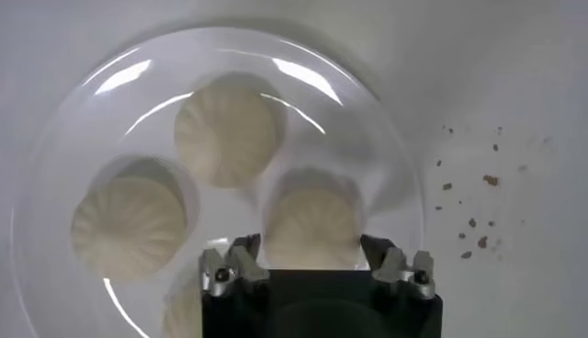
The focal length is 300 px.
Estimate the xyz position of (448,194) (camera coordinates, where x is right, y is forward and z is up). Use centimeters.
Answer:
(13.4, 26.5, -2.1)

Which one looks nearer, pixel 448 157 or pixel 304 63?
pixel 304 63

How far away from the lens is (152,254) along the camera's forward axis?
228 millimetres

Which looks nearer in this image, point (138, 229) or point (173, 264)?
point (138, 229)

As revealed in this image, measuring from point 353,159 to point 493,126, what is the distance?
13.2cm

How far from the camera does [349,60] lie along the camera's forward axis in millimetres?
259

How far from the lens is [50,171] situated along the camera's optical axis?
22.8 cm

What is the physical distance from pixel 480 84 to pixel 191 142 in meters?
0.254

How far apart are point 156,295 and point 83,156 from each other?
0.127 meters

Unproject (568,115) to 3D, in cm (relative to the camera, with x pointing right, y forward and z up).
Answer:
(24.5, 27.0, 5.0)

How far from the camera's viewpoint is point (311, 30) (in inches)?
10.08

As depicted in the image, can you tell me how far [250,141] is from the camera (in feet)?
0.782

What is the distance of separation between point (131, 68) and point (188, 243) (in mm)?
146

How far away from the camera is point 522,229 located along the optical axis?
0.269m

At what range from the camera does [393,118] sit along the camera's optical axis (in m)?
0.261

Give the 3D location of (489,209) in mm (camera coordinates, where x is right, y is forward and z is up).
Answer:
(172, 267, -35)

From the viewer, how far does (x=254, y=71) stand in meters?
0.238

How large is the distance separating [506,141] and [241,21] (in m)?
0.256

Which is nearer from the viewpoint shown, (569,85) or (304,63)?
(304,63)

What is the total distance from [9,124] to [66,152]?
0.067m

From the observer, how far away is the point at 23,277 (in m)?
0.248
